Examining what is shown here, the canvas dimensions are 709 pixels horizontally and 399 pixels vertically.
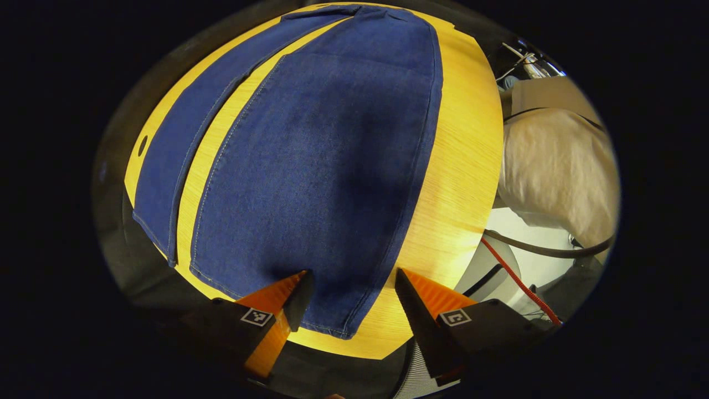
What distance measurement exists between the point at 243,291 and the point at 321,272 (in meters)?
0.086

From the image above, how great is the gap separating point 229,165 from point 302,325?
18.5cm

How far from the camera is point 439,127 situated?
12.3cm

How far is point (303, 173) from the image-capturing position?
126 mm

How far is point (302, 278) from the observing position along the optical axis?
113 mm

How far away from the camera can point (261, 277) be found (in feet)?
0.407

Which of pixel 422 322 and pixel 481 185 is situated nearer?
pixel 422 322

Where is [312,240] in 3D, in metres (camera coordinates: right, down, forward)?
(-0.030, 0.031, 0.125)

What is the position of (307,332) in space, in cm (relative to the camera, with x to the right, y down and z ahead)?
(-4.8, 15.0, 12.9)

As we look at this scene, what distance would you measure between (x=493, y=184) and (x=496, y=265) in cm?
19.6

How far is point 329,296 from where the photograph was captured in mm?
125

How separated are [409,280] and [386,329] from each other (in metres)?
0.081

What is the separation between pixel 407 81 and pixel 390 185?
11.7 cm

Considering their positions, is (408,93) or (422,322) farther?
(408,93)

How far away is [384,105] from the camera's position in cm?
12.4

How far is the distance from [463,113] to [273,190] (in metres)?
0.185

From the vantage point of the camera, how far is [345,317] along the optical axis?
0.125m

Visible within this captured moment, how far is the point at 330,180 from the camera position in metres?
0.125

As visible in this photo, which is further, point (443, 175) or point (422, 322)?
point (443, 175)

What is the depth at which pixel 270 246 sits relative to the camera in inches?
4.92

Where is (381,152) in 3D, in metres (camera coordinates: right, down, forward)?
(0.020, -0.042, 0.124)
